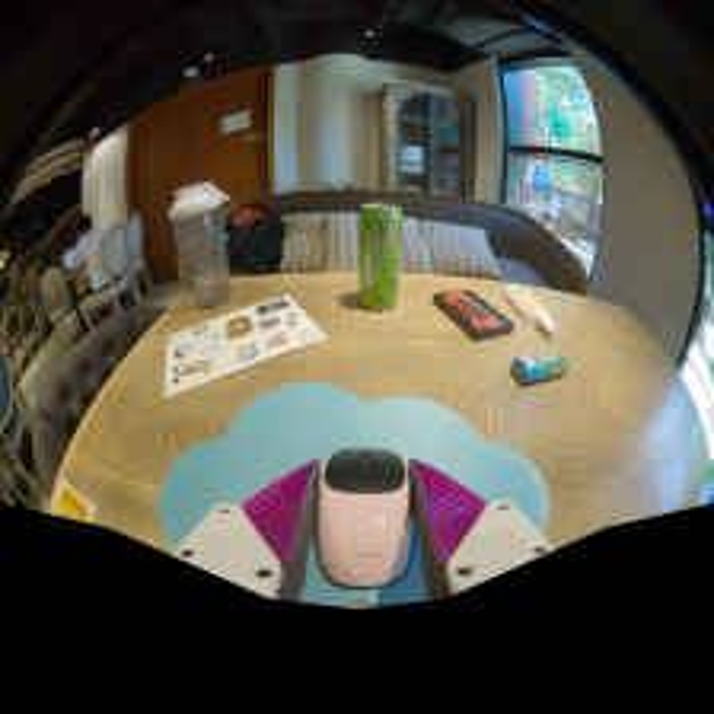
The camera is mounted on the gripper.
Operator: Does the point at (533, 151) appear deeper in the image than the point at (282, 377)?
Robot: Yep
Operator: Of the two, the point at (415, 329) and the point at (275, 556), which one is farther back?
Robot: The point at (415, 329)
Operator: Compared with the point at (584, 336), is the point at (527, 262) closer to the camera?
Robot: Nope
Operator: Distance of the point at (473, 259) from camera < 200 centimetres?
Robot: Yep
